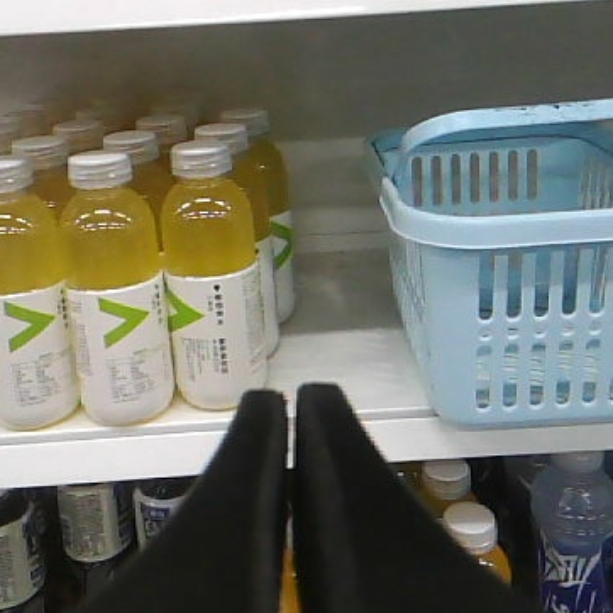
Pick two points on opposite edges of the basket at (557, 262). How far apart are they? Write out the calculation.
Actual span ≈ 20.3 cm
Endpoints: (545, 105), (570, 423)
Span in the image = sqrt((570 - 545)^2 + (423 - 105)^2) = 319 px
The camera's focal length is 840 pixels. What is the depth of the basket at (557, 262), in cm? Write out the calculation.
Depth = focal length * actual span / span in the image = 840 * 20.3 / 319 = 53.5 cm
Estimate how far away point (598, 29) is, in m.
0.83
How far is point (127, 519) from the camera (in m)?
0.76
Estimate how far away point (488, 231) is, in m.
0.47
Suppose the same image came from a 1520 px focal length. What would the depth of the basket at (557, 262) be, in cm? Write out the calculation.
Depth = focal length * actual span / span in the image = 1520 * 20.3 / 319 = 96.7 cm
